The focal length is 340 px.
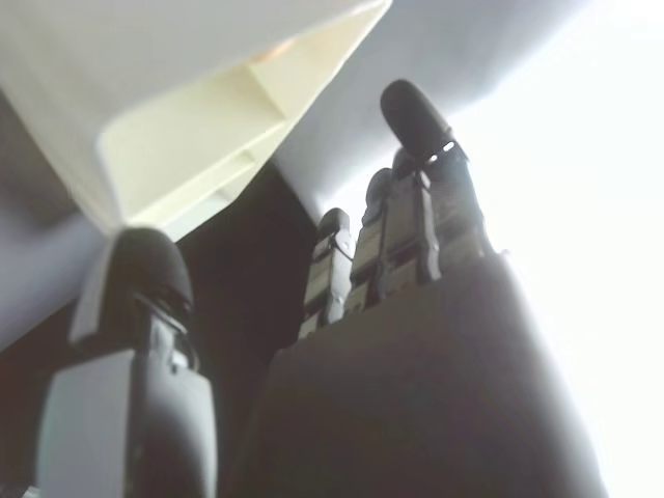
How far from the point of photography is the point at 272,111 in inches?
9.68

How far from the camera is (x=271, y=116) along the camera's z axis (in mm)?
244

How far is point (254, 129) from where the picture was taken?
23.5 cm
